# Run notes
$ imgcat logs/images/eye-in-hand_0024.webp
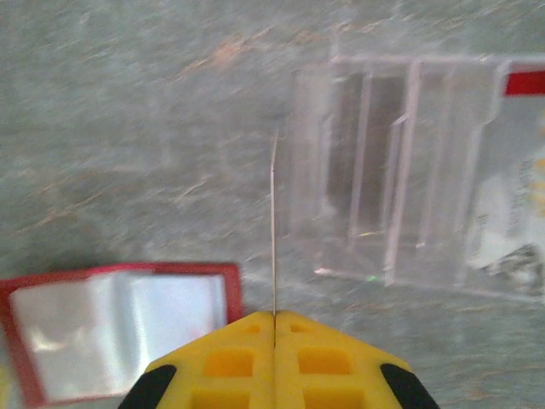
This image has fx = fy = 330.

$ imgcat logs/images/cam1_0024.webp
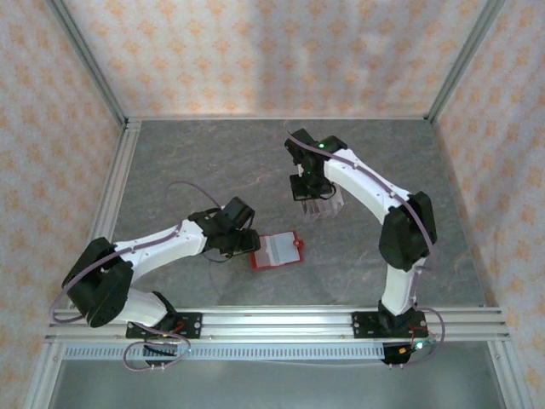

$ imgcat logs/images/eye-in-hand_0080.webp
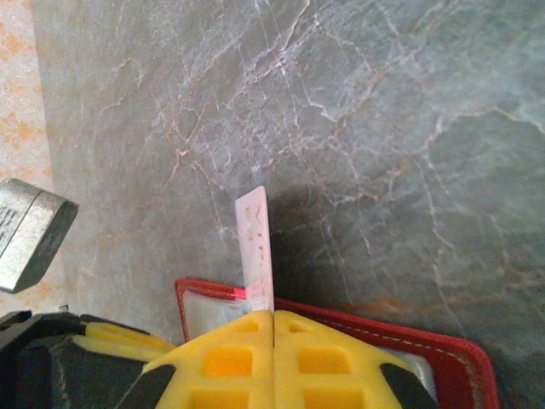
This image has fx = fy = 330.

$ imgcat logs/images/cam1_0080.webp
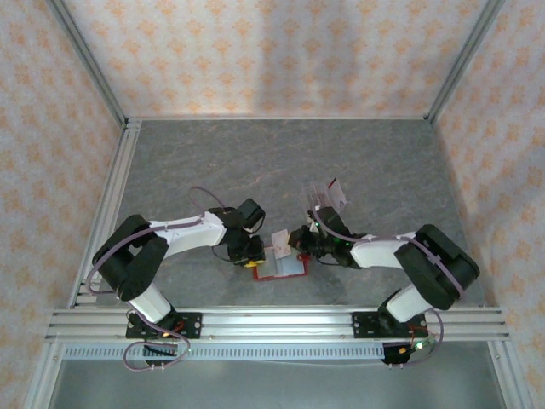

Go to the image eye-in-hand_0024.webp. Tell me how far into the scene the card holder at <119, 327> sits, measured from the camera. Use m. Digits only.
0.228
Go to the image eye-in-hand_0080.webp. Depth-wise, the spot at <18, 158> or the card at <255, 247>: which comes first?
card at <255, 247>
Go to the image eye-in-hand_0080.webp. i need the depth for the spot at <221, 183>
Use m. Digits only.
0.148
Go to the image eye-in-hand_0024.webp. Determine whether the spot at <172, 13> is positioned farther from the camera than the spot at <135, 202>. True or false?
false
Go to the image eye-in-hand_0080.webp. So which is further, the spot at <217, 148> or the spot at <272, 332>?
spot at <217, 148>
